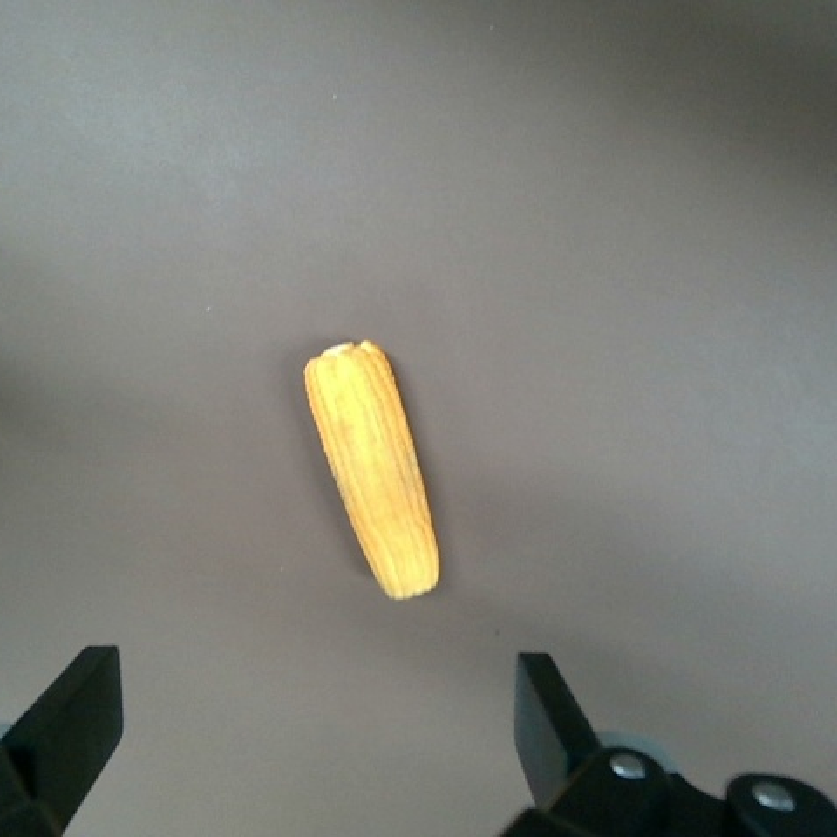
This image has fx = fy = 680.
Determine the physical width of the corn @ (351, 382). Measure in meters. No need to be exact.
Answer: Roughly 0.05 meters.
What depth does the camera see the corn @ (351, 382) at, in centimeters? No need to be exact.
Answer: It's 38 centimeters away.
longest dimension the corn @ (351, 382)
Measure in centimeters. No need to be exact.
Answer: My estimate is 15 centimeters.
